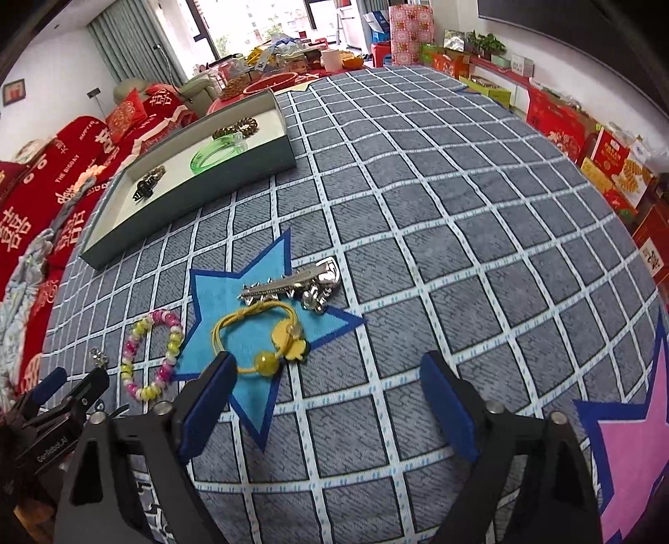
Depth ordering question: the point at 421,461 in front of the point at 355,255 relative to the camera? Yes
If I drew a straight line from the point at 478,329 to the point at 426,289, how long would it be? About 3.8 cm
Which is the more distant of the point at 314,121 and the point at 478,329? The point at 314,121
